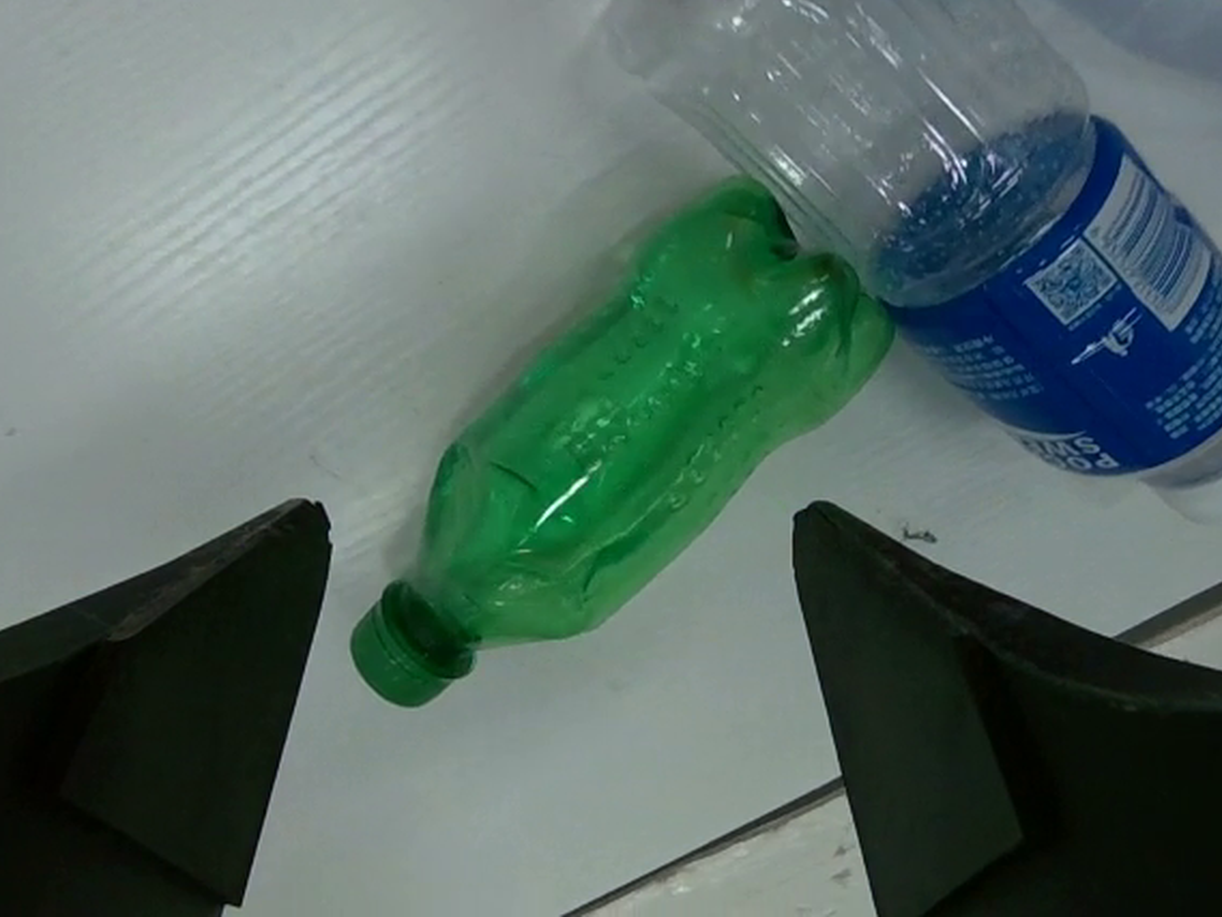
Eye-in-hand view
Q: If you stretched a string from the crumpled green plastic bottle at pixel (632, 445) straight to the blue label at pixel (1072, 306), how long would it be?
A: 3.9 inches
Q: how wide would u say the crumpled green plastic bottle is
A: 2.4 inches
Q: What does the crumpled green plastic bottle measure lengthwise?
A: 6.1 inches
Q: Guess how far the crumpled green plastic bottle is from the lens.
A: 7.9 inches
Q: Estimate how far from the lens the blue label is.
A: 6.9 inches
